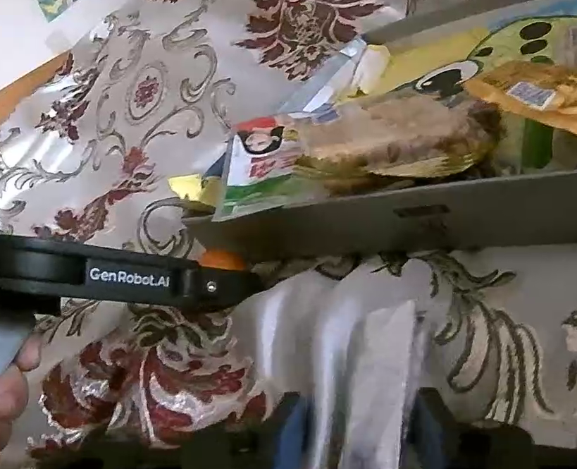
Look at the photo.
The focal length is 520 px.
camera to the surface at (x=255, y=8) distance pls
Depth: 543 mm.

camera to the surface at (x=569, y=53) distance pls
Depth: 212 mm.

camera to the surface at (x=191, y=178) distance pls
Depth: 319 mm.

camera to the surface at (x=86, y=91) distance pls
Depth: 685 mm.

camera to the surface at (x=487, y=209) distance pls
Depth: 172 mm.

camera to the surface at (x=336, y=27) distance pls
Depth: 474 mm.

